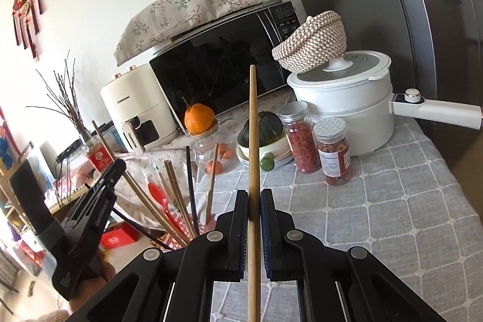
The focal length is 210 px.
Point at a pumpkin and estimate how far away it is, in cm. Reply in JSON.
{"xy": [199, 118], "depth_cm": 48.2}
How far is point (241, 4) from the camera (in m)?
0.45
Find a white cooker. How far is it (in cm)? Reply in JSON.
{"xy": [351, 88], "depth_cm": 31.3}
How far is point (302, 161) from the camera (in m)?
0.41
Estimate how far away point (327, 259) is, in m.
0.06
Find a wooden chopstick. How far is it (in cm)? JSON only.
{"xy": [254, 236], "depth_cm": 10.8}
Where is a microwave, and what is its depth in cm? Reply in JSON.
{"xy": [204, 66], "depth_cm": 53.3}
